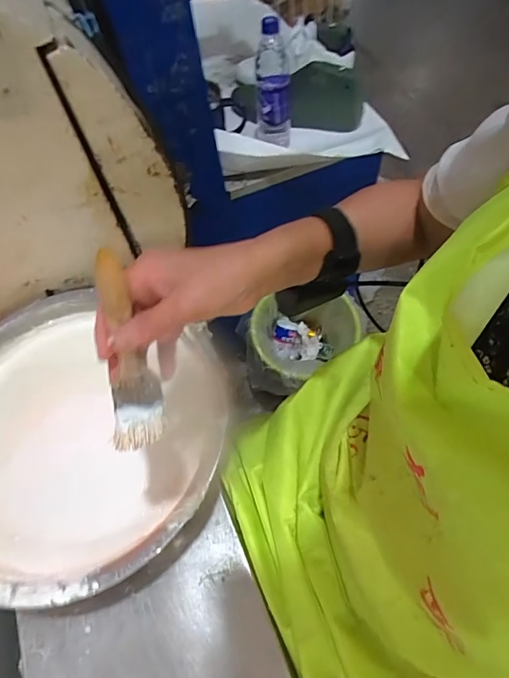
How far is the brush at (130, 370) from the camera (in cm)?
30.7
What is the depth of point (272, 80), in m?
0.761
